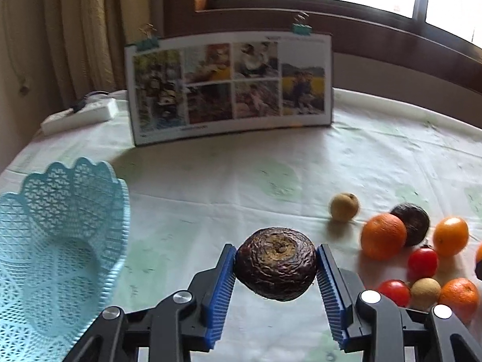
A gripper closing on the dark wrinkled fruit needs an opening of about 38 mm.
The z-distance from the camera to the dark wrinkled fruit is 104 mm.
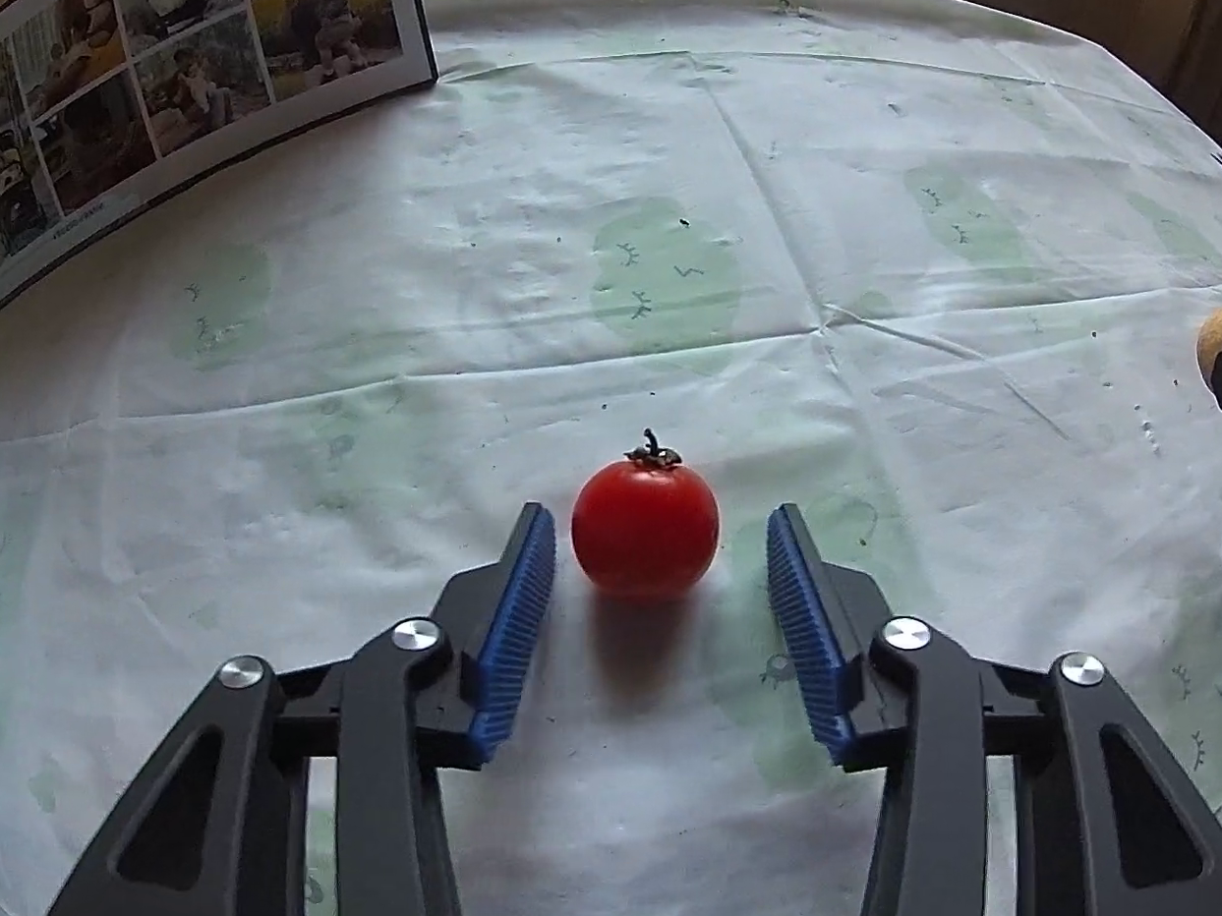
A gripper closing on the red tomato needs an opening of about 29 mm.
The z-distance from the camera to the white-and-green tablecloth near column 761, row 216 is 196 mm.
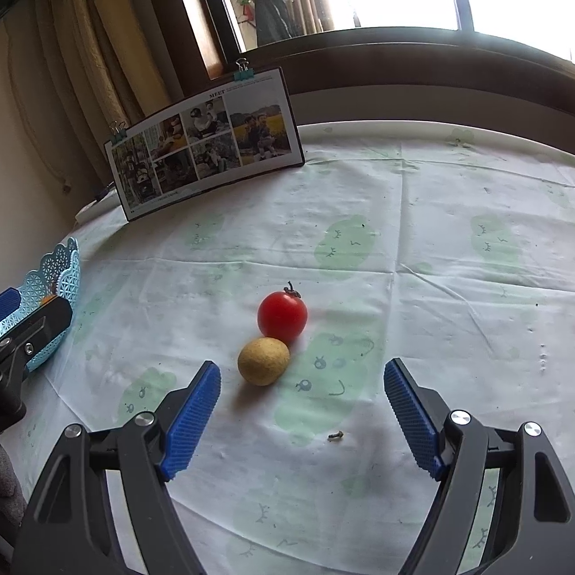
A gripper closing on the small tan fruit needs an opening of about 28 mm.
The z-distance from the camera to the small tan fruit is 132 mm.
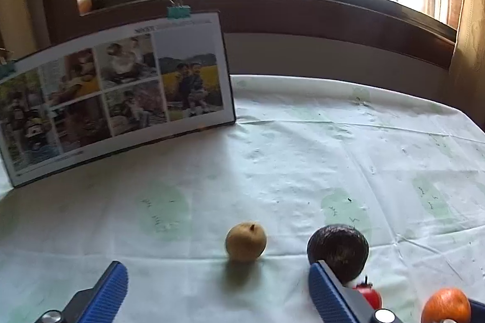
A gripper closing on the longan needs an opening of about 28 mm.
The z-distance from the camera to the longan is 160 mm.
